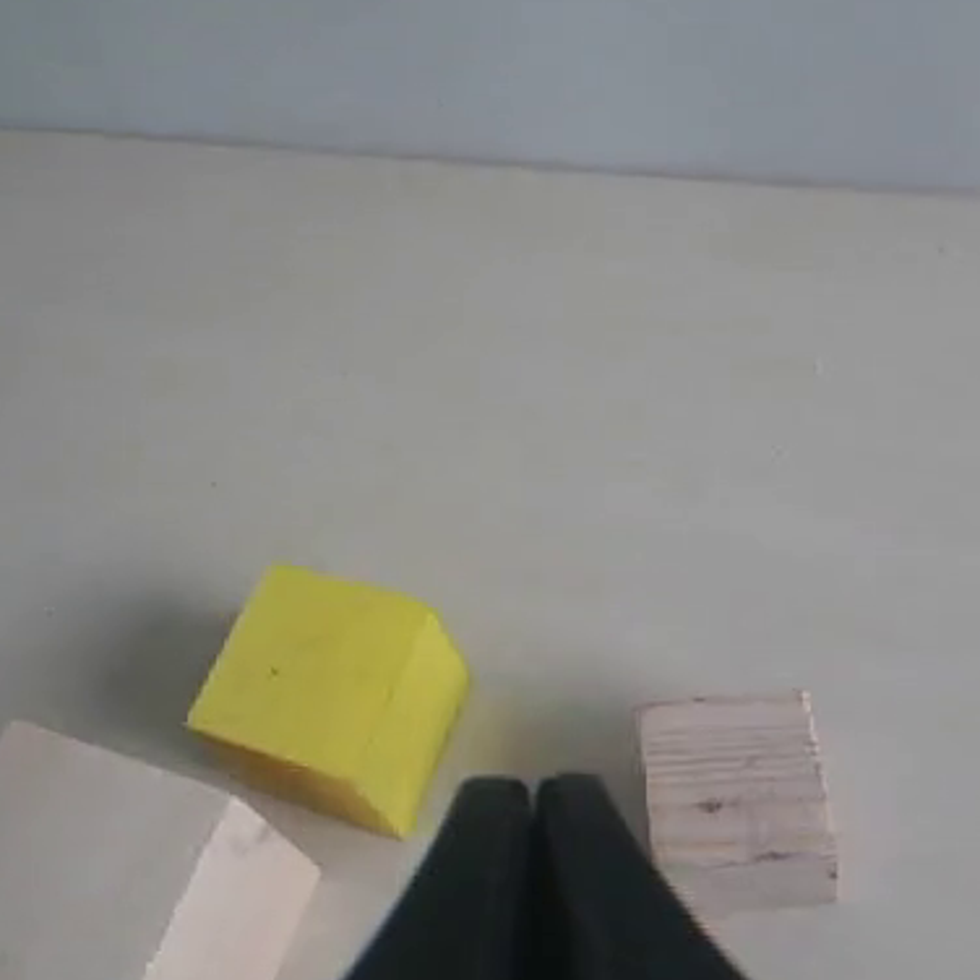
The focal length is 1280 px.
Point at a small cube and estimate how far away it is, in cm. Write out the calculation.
Pixel: (733, 772)
Endpoints: (720, 700), (753, 908)
Apparent size = sqrt((753 - 720)**2 + (908 - 700)**2) = 211 px
Actual size ~ 6.3 cm
Depth = focal length * actual size / apparent size = 1280 * 6.3 / 211 = 38.2 cm
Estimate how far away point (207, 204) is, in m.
0.594
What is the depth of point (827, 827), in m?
0.349
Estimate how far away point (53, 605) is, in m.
0.494
